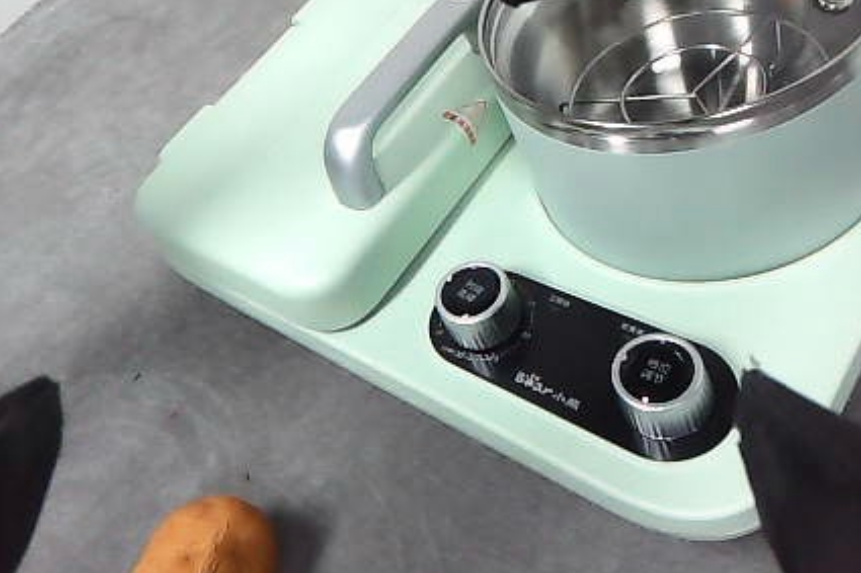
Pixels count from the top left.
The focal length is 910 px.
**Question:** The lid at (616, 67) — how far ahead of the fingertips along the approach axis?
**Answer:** 268 mm

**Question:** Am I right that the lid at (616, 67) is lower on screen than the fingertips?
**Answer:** no

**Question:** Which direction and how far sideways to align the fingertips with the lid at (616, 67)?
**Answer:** 91 mm right

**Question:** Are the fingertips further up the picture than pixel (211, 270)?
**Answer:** no

